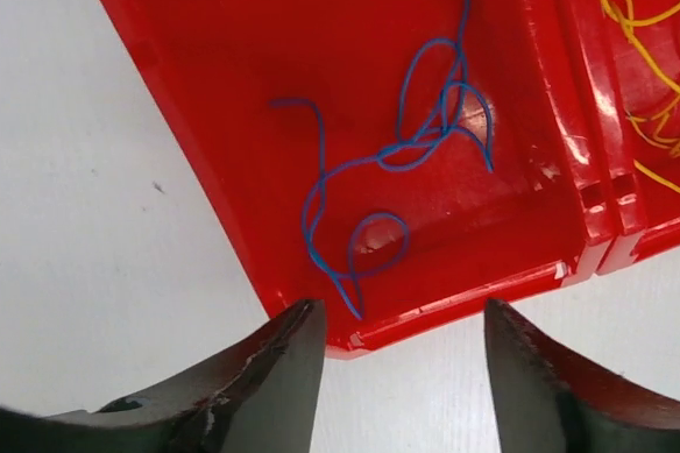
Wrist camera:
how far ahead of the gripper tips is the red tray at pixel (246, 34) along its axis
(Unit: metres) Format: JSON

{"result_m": 0.126}

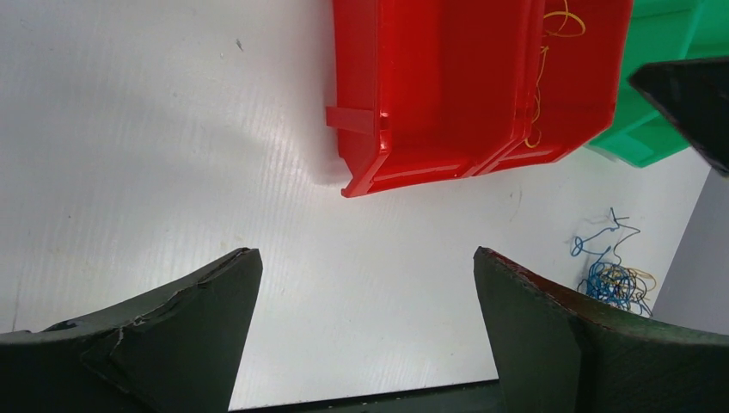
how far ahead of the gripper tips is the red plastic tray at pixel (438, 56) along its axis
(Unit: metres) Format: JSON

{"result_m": 0.217}

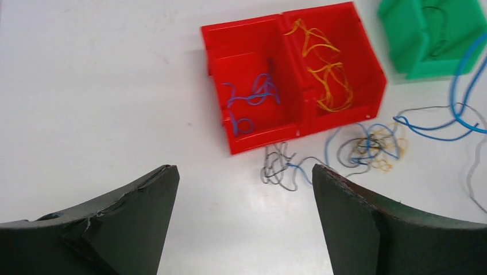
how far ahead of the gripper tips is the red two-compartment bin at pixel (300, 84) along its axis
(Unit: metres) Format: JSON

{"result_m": 0.199}

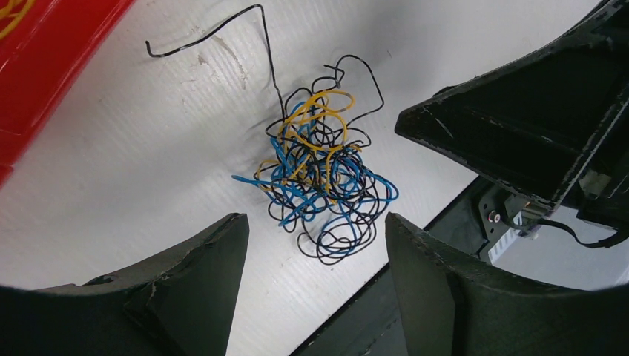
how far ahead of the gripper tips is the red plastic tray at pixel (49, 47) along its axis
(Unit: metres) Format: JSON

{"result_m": 0.040}

